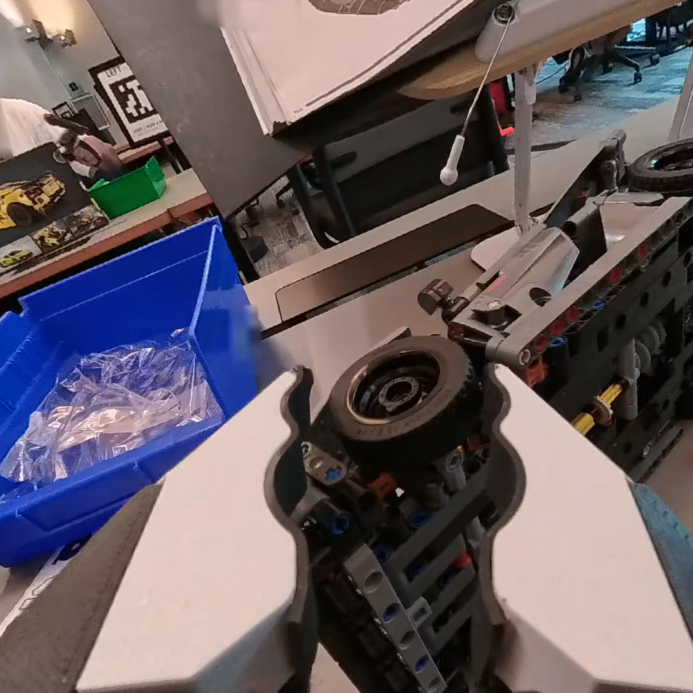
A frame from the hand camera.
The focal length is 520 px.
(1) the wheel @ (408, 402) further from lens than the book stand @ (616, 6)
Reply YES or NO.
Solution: NO.
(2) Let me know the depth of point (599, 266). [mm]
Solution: 165 millimeters.
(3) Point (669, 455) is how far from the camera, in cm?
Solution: 23.3 centimeters.
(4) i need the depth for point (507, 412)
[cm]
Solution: 10.8 centimeters.
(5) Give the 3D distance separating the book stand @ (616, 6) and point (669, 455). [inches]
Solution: 10.7 inches.
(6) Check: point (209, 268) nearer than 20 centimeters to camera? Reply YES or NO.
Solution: NO.
